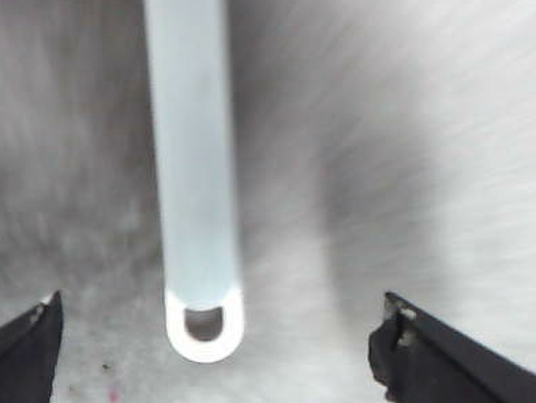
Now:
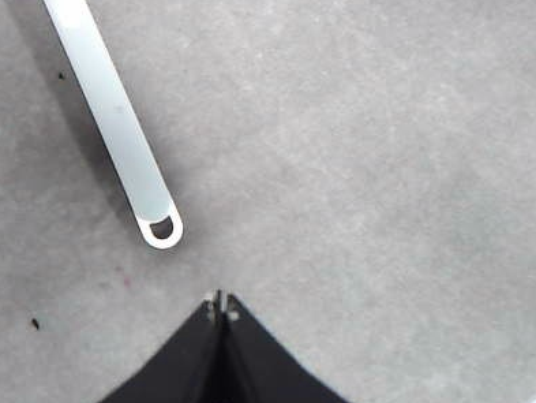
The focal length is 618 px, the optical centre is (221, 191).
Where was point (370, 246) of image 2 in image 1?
out of view
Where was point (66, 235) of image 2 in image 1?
[36, 280]
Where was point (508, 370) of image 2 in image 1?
out of view
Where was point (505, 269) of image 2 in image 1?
out of view
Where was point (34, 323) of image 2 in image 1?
out of view
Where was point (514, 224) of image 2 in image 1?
out of view
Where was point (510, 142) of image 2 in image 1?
out of view
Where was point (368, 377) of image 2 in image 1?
out of view
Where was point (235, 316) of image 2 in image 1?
on the gripper
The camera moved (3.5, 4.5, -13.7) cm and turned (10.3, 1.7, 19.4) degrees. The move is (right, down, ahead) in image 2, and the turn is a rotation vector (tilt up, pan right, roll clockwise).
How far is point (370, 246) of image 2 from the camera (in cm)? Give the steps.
Match in image 1: out of view, so can't triangulate
Estimated depth ≈ 30.2 cm
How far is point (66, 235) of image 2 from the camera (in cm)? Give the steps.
Match in image 1: (36, 280)
Lens distortion: small
Without the rotation = (36, 280) rotated by (-10.3, -1.7, -19.4) degrees = (68, 461)
Parallax in y = 461 − 235 = 226 px
Pixels from centre = 461 − 191 = 270 px
Depth = (focal length × move down − pixels from centre × move ahead) / parallax = (618 × 4.5 − 270 × (-13.7)) / 226 = (2781 − (-3699)) / 226 = 6480 / 226 = 28.7 cm
